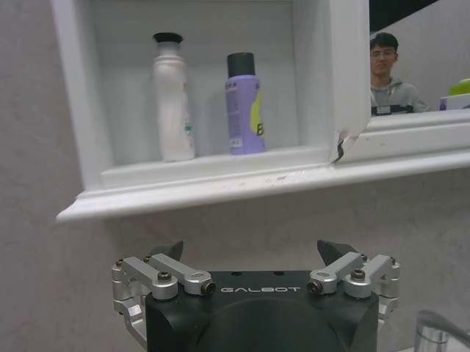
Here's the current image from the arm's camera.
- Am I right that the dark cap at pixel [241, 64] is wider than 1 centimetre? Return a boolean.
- true
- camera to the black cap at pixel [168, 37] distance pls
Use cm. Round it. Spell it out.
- thirty-two centimetres
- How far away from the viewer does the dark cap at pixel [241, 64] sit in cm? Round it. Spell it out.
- thirty-four centimetres
